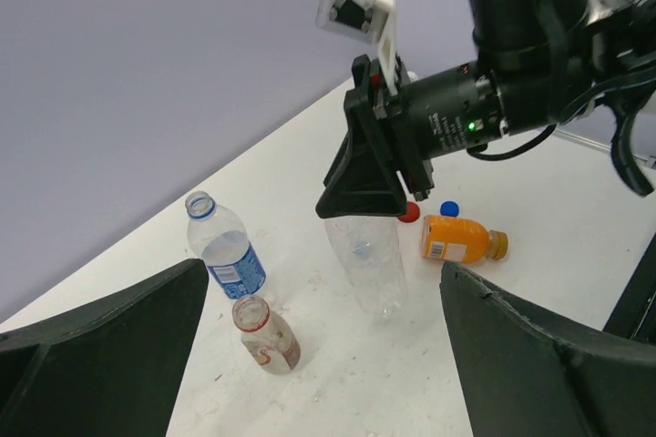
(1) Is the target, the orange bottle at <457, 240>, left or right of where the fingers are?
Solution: The orange bottle at <457, 240>? right.
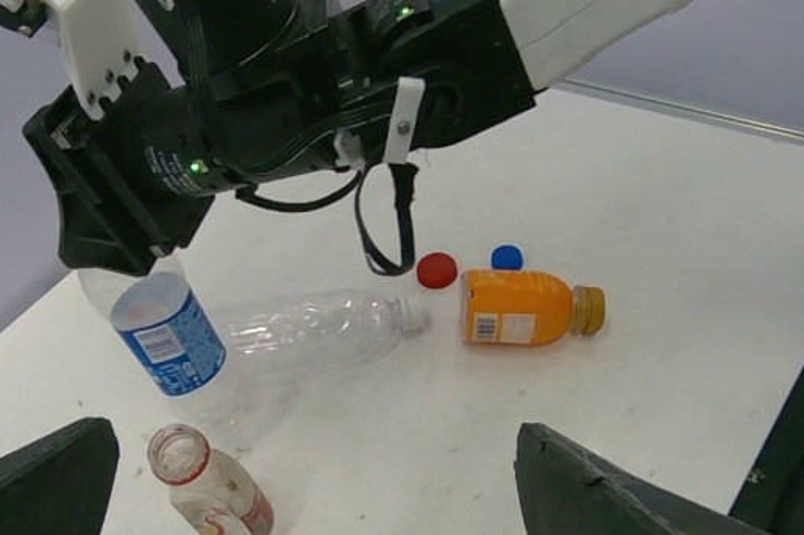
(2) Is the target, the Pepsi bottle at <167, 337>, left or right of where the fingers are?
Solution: The Pepsi bottle at <167, 337>? left.
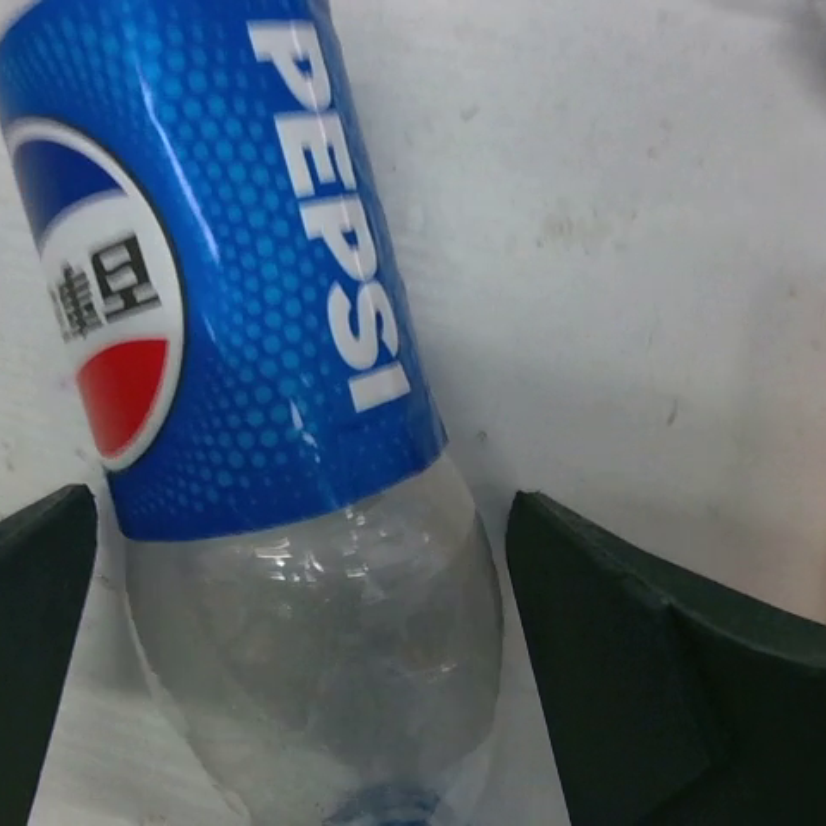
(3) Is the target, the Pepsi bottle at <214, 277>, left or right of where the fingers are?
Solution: The Pepsi bottle at <214, 277>? left.
